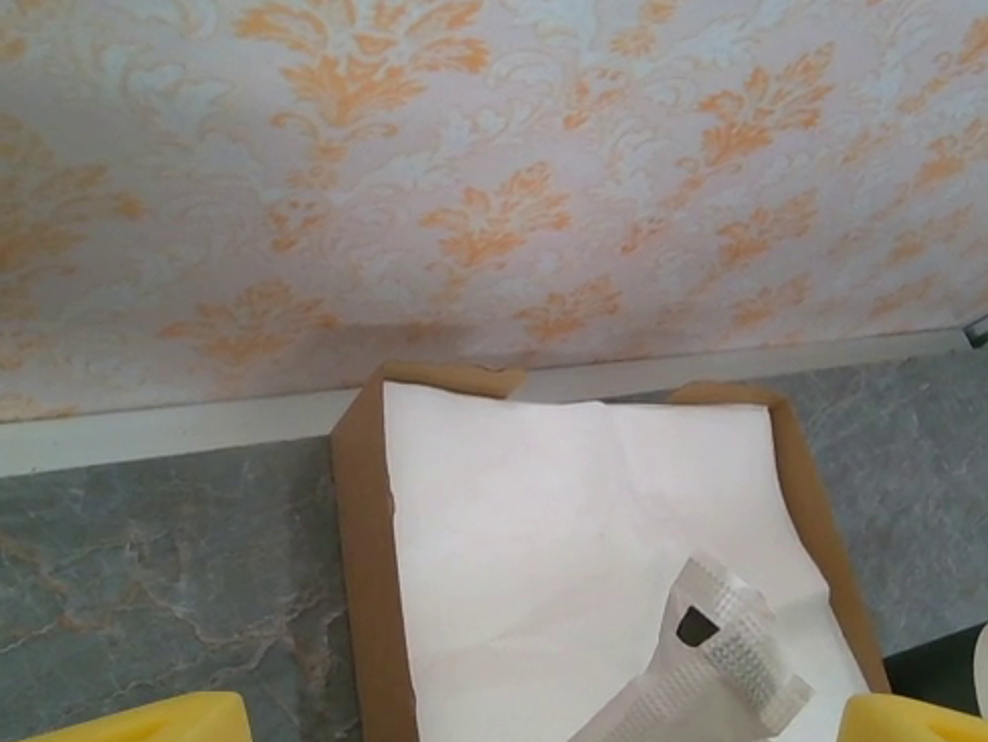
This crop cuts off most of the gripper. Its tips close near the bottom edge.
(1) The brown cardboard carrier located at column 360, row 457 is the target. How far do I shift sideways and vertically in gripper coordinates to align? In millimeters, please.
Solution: 64 millimeters to the left, then 57 millimeters down.
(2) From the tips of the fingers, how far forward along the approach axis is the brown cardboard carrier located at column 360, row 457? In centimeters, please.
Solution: Approx. 17.8 centimeters.
